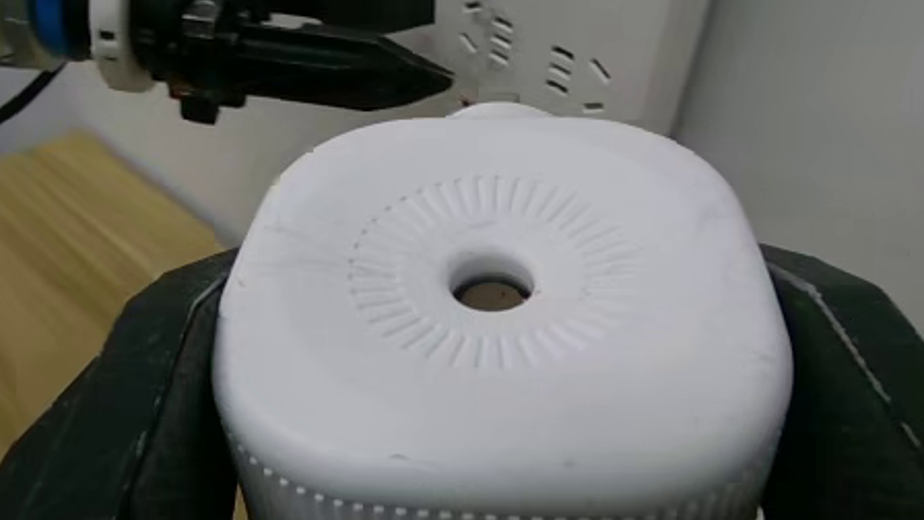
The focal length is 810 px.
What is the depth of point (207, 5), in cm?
26.2
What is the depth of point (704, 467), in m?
0.063
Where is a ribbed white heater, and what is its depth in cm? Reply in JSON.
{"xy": [506, 490], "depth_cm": 6.2}
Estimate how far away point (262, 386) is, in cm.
7.0
